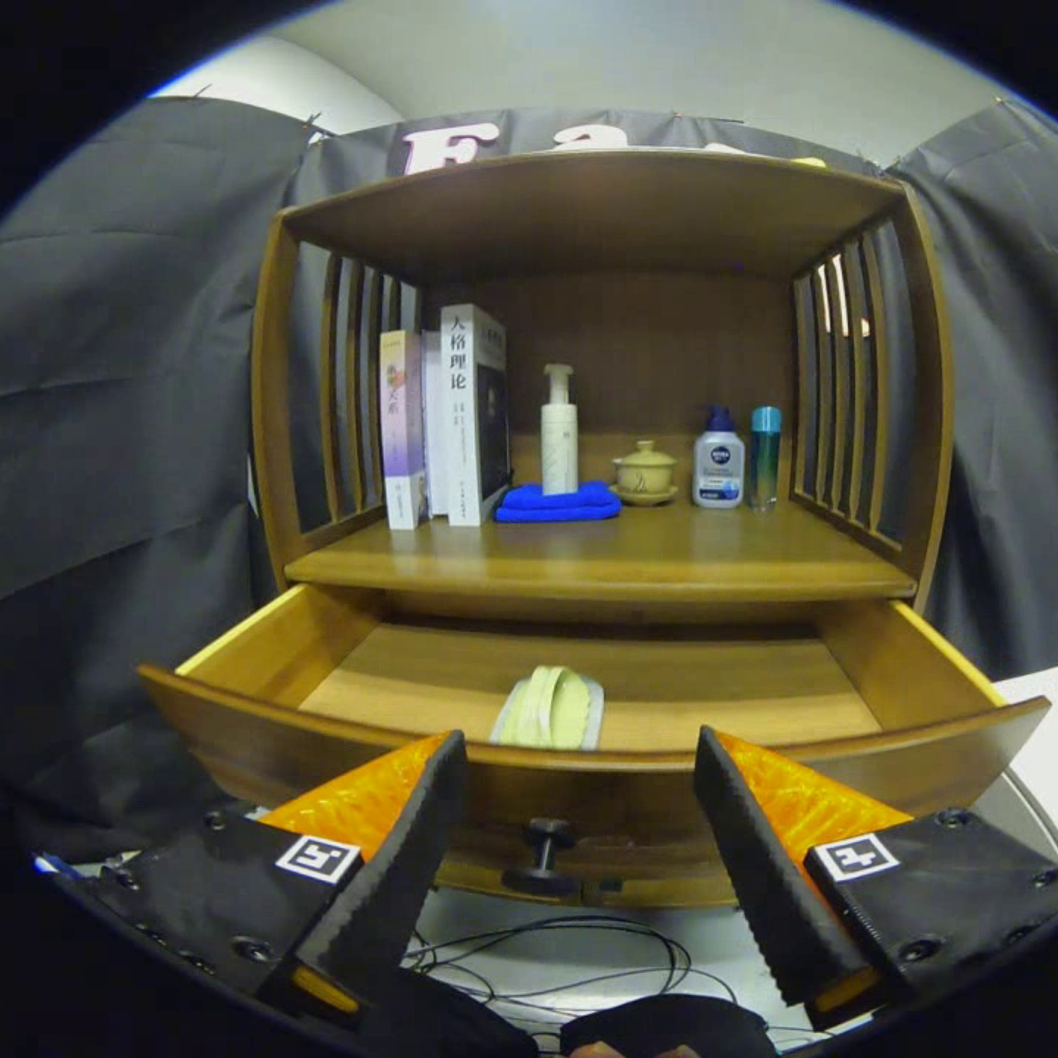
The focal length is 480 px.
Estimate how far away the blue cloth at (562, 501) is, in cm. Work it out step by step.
Physical span ≈ 12.9 cm
Edges: (499, 504), (618, 499)
Span in the image = sqrt((618 - 499)^2 + (504 - 499)^2) = 119 px
Depth = focal length * physical span / span in the image = 480 * 12.9 / 119 = 52.0 cm
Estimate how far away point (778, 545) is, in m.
0.416
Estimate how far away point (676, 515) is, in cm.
54.2
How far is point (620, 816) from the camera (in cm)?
17.1
